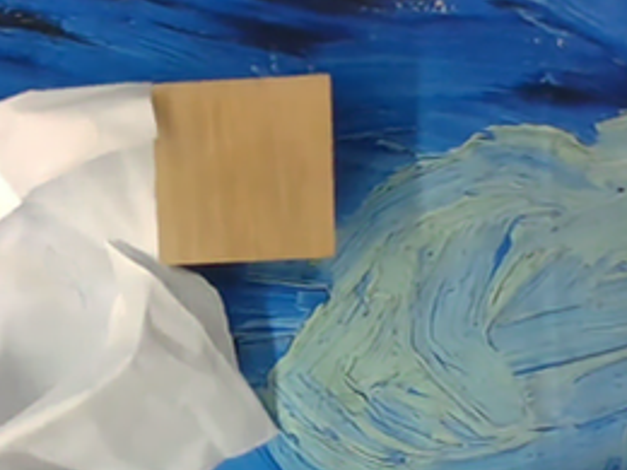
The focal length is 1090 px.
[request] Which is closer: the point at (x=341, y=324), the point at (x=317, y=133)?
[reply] The point at (x=317, y=133).
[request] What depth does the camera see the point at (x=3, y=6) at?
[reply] 15.4 inches.
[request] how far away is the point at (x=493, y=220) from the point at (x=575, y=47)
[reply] 2.7 inches.
